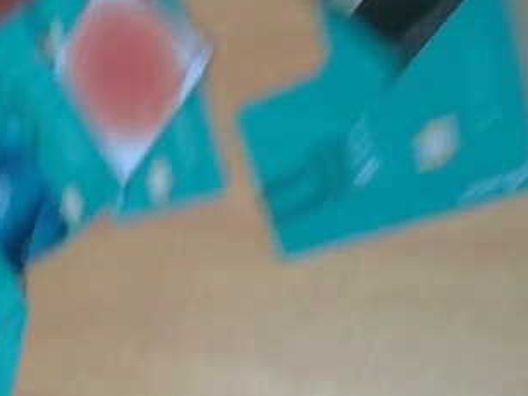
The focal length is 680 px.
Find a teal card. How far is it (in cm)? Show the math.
Pixel: (365, 150)
Edge pixels: (249, 150), (526, 75)
Apparent size = √((526 − 249)² + (150 − 75)²) = 287 px
Actual size ≈ 8.5 cm
Distance = focal length × actual size ÷ apparent size = 680 × 8.5 ÷ 287 = 20.1 cm
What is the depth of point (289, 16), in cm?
21.2
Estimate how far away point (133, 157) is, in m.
0.252
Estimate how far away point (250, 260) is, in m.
0.234
